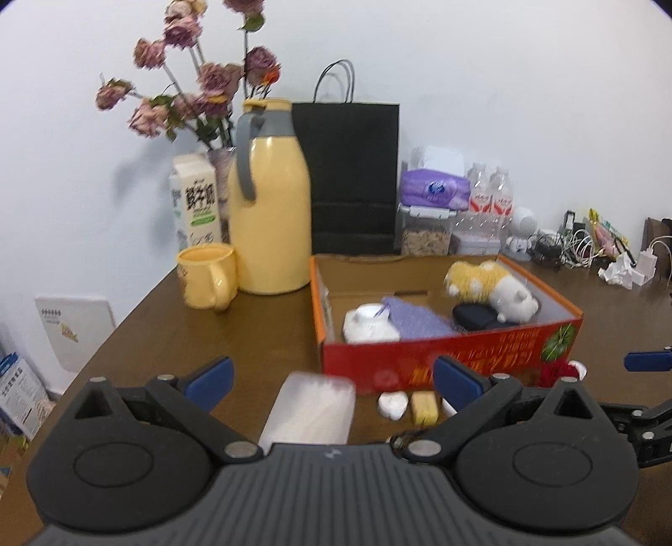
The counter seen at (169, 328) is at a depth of 40.4 cm.
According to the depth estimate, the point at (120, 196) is 67.1 cm from the camera.
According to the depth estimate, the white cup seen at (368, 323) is 37.8 cm from the camera.
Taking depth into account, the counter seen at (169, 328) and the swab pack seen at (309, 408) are 27.8 cm apart.
